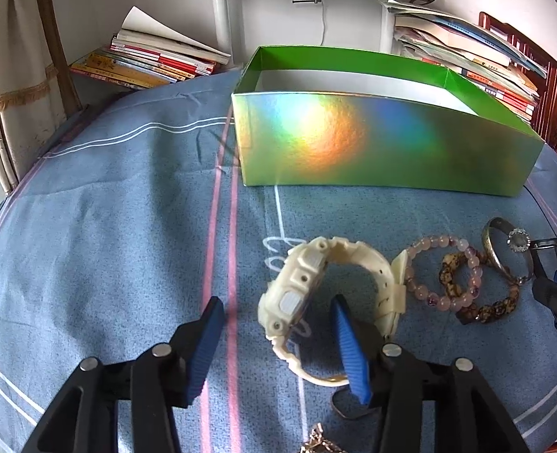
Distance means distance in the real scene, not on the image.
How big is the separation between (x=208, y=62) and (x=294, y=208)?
15.20 inches

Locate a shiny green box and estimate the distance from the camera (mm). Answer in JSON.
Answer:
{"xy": [384, 147], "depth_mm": 159}

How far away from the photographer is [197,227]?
167 millimetres

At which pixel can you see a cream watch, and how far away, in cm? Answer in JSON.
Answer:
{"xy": [309, 289], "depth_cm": 9.4}

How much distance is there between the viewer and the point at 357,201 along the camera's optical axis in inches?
7.04

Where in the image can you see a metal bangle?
[501,251]

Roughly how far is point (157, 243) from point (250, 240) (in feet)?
0.21

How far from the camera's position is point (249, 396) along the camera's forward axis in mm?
97

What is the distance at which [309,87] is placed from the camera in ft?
1.00

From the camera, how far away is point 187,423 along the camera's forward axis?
0.284ft

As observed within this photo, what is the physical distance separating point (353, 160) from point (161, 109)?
0.981 feet

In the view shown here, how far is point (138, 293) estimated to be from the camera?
13.3 centimetres

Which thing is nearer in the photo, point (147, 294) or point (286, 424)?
point (286, 424)

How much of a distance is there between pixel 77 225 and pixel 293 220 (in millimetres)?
187

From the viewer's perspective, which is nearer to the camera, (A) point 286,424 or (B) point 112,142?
(A) point 286,424

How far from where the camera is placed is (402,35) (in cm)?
35.2

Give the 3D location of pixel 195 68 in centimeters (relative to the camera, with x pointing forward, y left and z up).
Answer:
(39.0, 15.1, 29.2)

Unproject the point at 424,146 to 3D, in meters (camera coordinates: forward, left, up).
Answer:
(0.154, -0.103, 0.057)

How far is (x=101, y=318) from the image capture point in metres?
0.12

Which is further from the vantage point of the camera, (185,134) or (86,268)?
(185,134)
